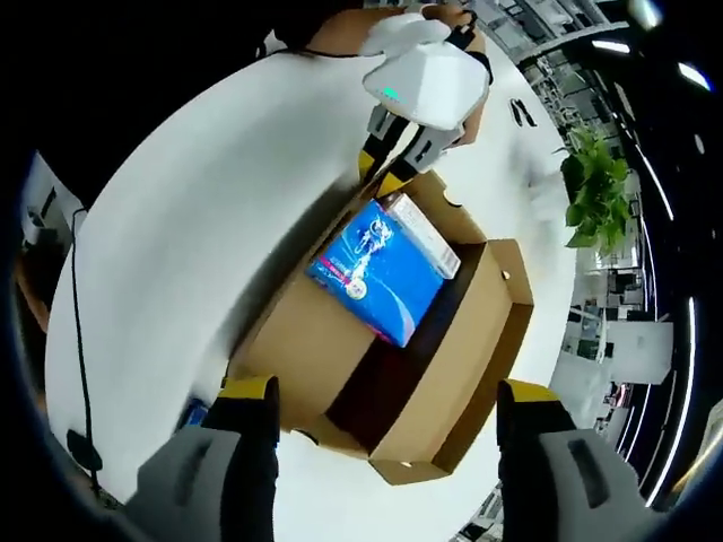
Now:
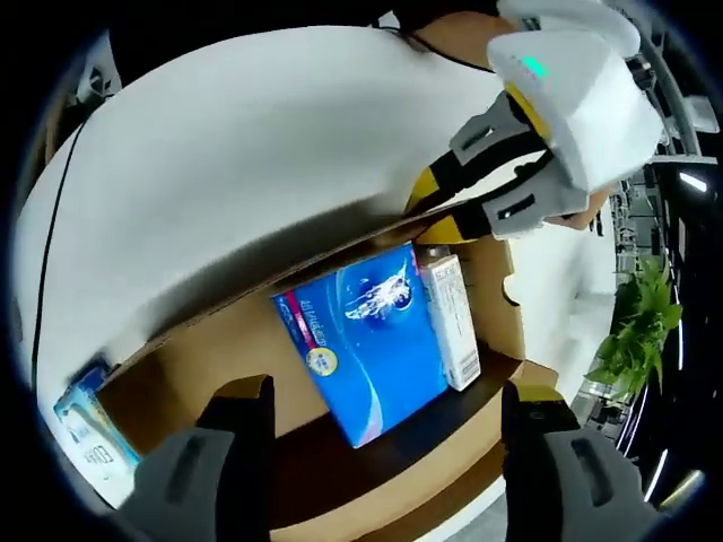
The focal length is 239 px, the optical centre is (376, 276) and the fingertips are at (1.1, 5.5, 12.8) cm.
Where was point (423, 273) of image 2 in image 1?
[389, 213]
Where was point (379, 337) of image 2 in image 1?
[383, 260]
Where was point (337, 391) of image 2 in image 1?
[374, 306]
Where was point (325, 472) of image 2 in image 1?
[395, 375]
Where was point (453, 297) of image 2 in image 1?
[415, 218]
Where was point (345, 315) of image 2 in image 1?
[357, 255]
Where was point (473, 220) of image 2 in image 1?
[403, 169]
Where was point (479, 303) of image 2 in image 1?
[434, 216]
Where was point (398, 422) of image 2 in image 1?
[423, 314]
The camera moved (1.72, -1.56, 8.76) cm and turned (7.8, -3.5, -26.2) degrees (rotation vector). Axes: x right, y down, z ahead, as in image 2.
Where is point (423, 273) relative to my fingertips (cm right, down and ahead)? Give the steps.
Match in image 1: (389, 213)
Lens distortion: too large to triangulate
Depth by eye ≈ 16.2 cm
Right of the camera = (x - centre x) × depth / focal length = (423 - 376) × 16.2 / 239 = 3.2 cm
Down from the camera = (y - centre y) × depth / focal length = (273 - 276) × 16.2 / 239 = -0.2 cm
From the fingertips = (right, down, depth) - fingertips = (3.2, -0.2, 16.2) - (1.1, 5.5, 12.8) = (2.1, -5.7, 3.4) cm
Between the fingers? no
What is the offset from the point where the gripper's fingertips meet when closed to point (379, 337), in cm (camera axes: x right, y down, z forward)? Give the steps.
Match in image 1: (383, 260)
Lens distortion: small
Corrected for the turn = (383, 260) rotated by (-7.8, 3.5, 26.2) degrees = (396, 300)
Disparity in y = 300 - 337 = -37 px
Pixels from centre = 300 - 276 = 24 px
Depth = (focal length × move down - pixels from centre × move ahead) / disparity = (239 × (-1.56) - 24 × 8.76) / (-37) = (-372.84 - 210.24) / (-37) = -583.08 / (-37) = 15.8 cm
Right of the camera = (x - centre x) × depth / focal length = (379 - 376) × 15.8 / 239 = 0.2 cm
Down from the camera = (y - centre y) × depth / focal length = (337 - 276) × 15.8 / 239 = 4.0 cm
From the fingertips = (right, down, depth) - fingertips = (0.2, 4.0, 15.8) - (1.1, 5.5, 12.8) = (-0.9, -1.5, 3.0) cm
Between the fingers? no
